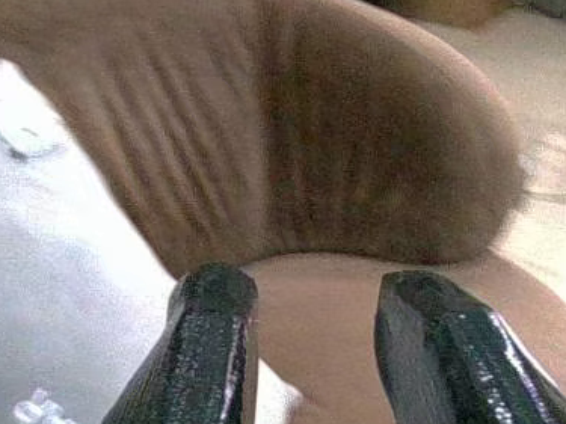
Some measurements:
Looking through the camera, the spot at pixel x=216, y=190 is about 733 mm away.
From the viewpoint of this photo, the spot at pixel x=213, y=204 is 734 mm away.
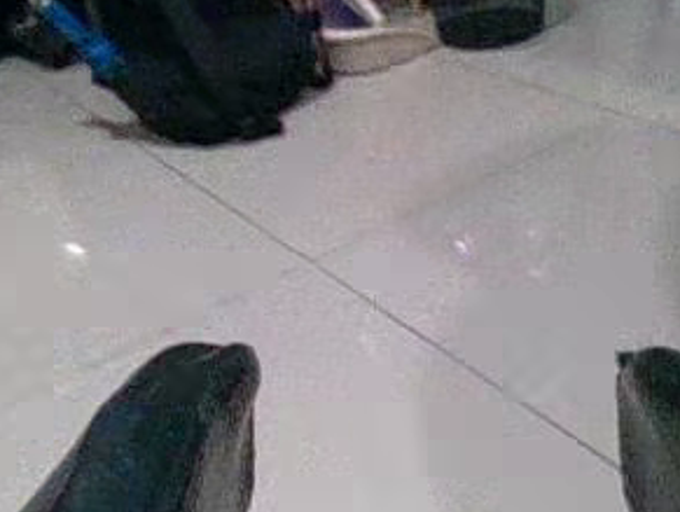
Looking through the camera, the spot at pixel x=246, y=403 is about 103 mm away.
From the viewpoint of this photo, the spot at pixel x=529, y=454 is 845 mm away.
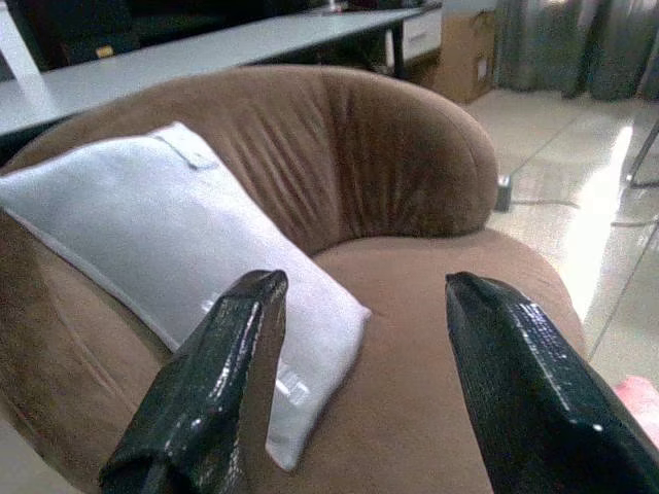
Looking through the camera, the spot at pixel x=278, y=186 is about 771 mm away.
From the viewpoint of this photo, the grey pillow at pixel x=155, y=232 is 460 mm away.
